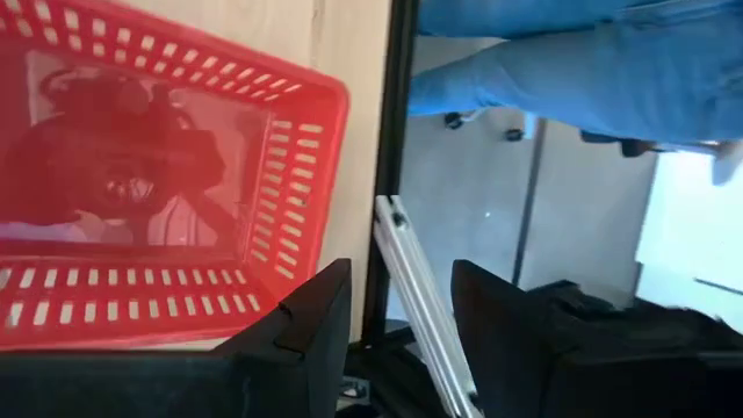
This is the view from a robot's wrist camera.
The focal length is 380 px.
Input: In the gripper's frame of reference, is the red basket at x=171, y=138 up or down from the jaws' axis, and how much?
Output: up 27 mm
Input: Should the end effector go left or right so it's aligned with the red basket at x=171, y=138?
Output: left
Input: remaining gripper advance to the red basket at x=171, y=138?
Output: approx. 89 mm
